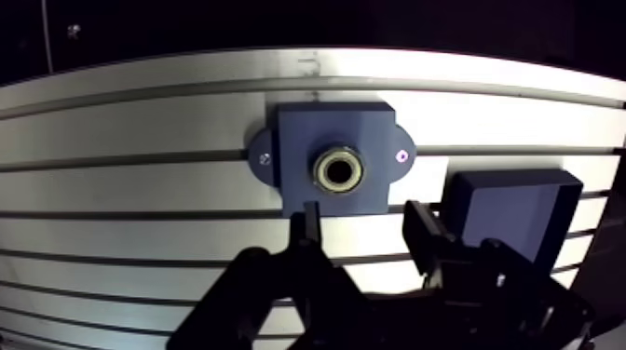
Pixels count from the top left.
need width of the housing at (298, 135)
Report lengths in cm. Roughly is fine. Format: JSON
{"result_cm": 8}
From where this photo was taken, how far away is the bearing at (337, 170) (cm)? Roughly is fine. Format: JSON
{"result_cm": 23}
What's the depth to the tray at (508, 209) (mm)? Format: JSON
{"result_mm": 277}
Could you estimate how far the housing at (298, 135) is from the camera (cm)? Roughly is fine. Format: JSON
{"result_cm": 22}
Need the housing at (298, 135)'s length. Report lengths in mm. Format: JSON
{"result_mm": 119}
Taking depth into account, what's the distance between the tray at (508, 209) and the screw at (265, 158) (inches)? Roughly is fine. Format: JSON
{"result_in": 8}
